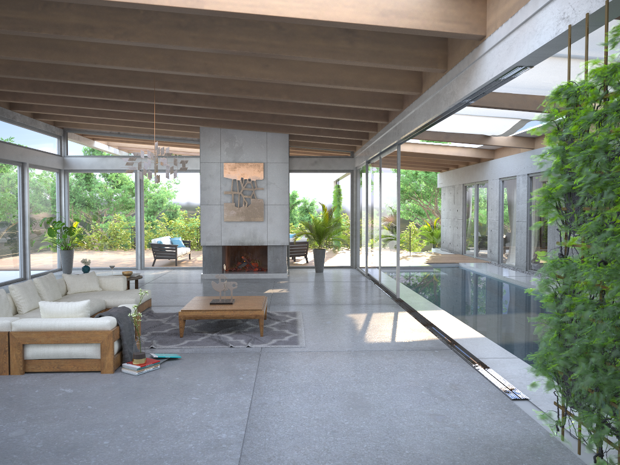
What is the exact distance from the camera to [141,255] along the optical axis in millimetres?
14448

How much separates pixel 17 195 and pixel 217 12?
940 cm

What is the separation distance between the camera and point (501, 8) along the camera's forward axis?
14.7ft

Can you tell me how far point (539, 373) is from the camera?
3.62m

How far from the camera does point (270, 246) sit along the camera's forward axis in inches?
496

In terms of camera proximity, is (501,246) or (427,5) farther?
(501,246)

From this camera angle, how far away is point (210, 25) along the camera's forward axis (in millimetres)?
5866

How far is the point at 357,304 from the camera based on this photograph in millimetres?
9033

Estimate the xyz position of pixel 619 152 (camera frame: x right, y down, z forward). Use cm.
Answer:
(166, -43, 287)

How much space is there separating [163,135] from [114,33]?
8.78 meters

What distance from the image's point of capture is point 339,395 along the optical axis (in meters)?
4.58

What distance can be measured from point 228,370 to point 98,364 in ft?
4.12

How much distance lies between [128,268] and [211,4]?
11.0m

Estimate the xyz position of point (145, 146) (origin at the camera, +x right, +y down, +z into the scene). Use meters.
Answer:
(-4.42, -2.31, 14.38)

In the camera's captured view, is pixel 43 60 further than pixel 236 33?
Yes

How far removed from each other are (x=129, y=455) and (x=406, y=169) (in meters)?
19.2

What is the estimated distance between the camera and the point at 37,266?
13059mm

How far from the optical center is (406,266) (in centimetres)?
1500

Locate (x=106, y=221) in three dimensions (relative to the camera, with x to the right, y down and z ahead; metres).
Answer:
(-5.47, -0.30, 14.42)

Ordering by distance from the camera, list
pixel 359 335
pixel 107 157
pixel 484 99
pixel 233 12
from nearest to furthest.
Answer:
pixel 233 12 < pixel 359 335 < pixel 484 99 < pixel 107 157

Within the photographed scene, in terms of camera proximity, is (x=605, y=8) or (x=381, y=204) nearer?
(x=605, y=8)

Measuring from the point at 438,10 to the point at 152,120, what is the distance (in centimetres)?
826

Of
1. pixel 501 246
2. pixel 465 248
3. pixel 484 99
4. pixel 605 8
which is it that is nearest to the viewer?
pixel 605 8
